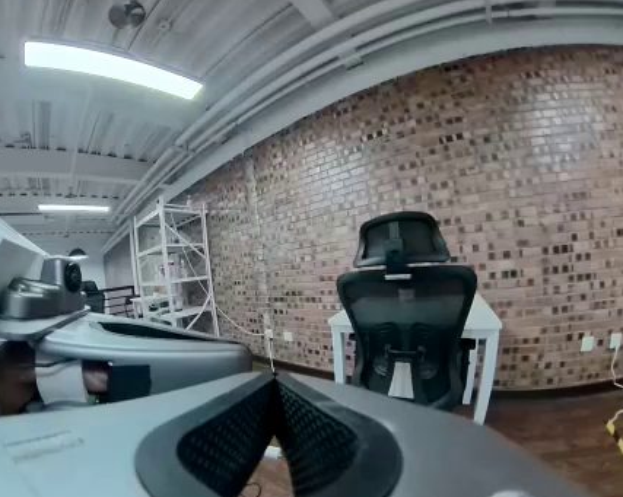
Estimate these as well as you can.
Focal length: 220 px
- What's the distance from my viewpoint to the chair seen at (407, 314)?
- 81.2 cm
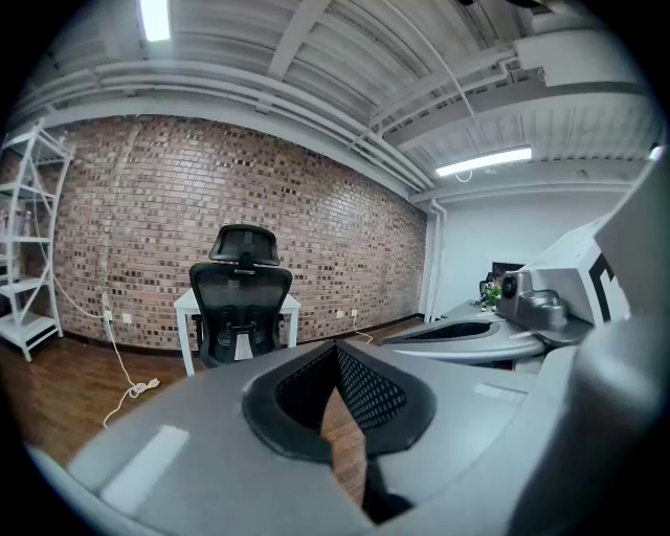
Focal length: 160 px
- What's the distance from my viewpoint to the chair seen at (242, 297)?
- 75.9 cm
